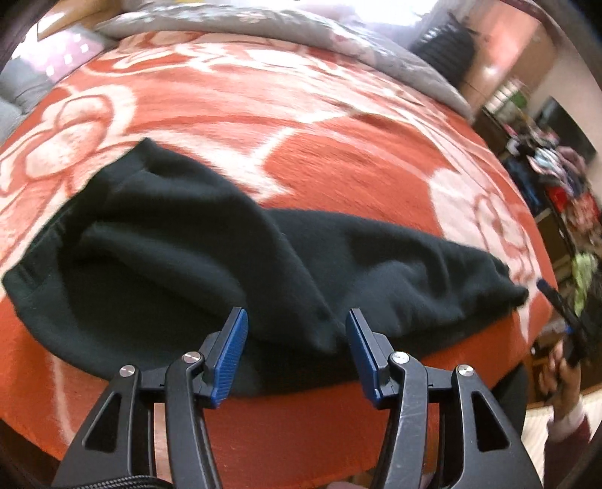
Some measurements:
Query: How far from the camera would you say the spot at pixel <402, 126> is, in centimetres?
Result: Approximately 45.7 cm.
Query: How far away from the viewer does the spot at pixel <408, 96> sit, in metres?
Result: Approximately 0.620 m.
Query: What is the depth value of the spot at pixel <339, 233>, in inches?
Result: Approximately 8.2 in.
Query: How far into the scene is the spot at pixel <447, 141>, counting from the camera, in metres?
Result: Approximately 0.538 m.
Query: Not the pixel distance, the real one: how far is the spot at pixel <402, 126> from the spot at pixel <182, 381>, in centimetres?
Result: Approximately 60.4 cm.
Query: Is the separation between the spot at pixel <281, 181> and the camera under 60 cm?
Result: Yes.
